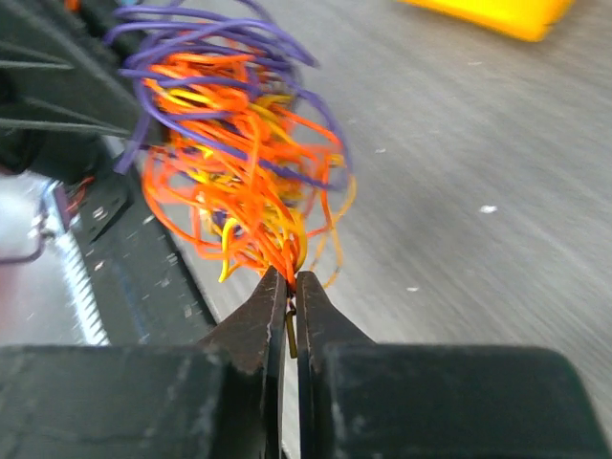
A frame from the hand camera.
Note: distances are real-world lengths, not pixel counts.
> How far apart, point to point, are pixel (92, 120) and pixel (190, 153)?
Roughly 43 mm.
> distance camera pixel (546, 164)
Roughly 224 mm.
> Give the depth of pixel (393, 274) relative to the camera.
Roughly 253 mm.
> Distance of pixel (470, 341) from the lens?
Roughly 221 mm.
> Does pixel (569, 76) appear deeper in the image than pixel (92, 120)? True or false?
True.
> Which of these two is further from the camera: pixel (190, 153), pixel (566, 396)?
Pixel (190, 153).
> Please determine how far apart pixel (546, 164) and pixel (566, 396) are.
Roughly 225 mm.
